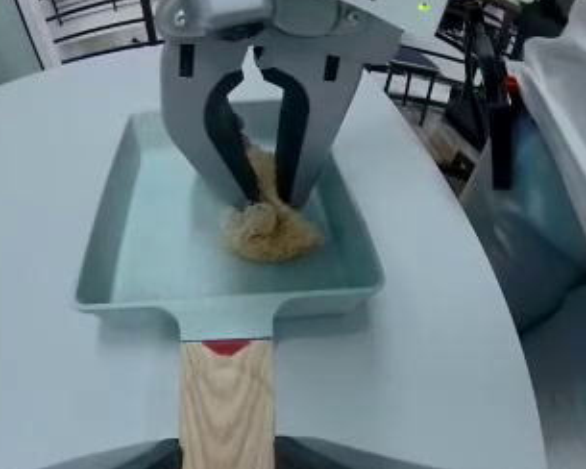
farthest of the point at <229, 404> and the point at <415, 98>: The point at <415, 98>
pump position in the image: No pump visible
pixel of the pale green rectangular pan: <123, 246>
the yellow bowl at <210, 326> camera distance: Not visible
